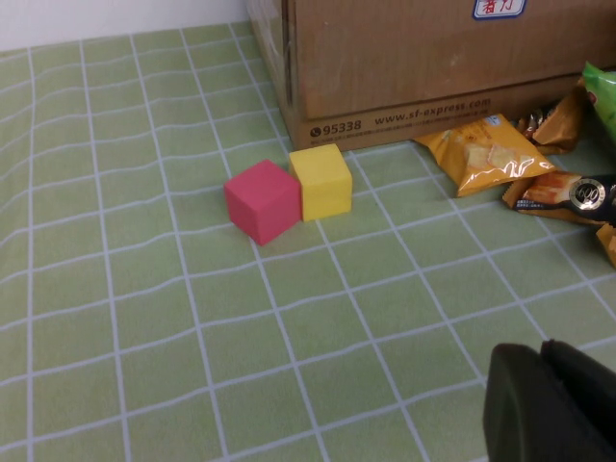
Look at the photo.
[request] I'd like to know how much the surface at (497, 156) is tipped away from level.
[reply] 13°.
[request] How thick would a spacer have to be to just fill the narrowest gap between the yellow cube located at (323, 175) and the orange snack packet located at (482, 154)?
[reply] 3 inches.
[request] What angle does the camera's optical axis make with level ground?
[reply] 47°.
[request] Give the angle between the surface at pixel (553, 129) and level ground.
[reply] 52°.
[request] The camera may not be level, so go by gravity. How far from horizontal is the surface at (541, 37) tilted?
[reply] 87°.
